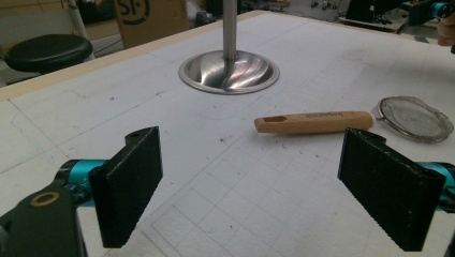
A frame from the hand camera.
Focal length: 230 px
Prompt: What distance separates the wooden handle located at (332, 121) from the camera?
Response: 0.230 meters.

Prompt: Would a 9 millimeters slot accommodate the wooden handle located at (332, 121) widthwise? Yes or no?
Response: No.

